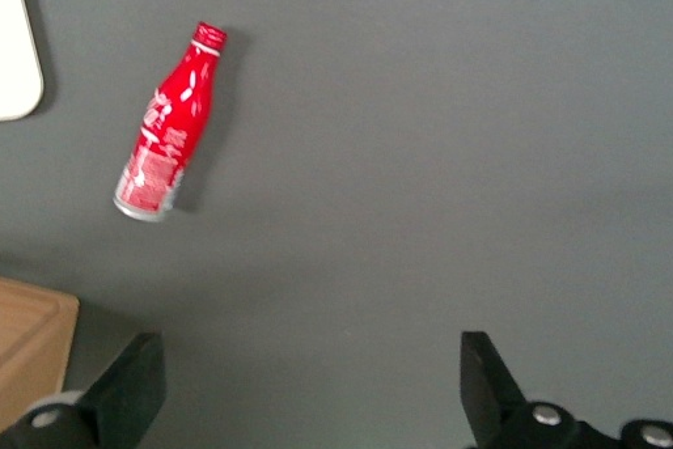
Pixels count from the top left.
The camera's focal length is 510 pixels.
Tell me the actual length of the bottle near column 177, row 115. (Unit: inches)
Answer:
7.5 inches
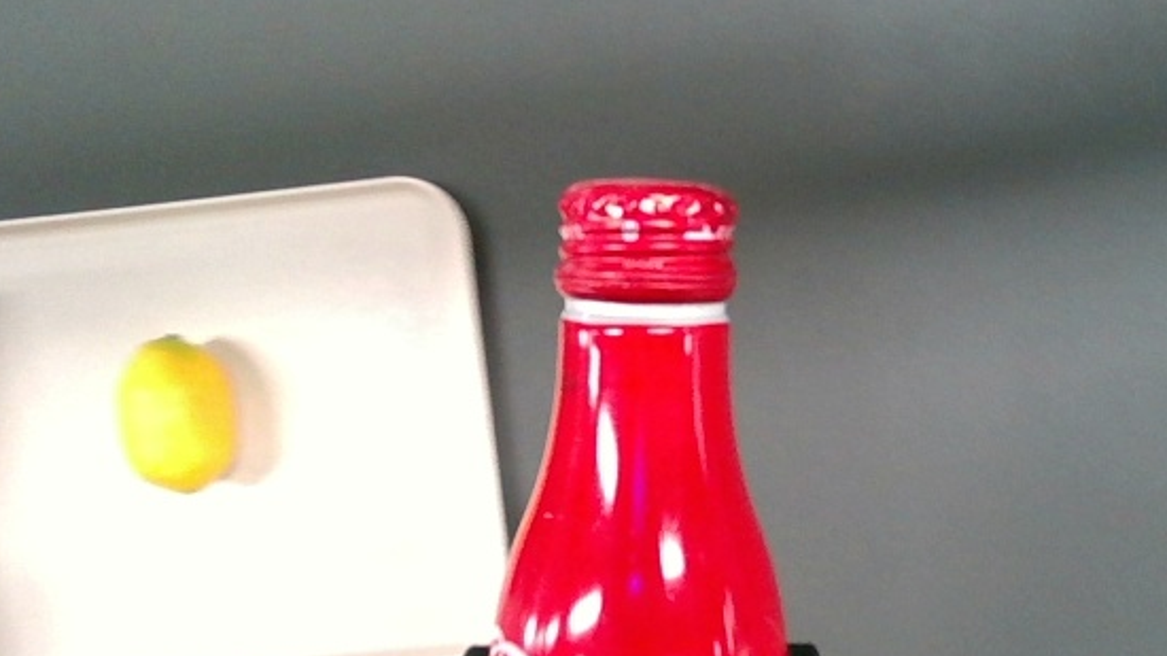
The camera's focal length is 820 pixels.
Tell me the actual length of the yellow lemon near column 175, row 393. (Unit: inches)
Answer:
3.2 inches
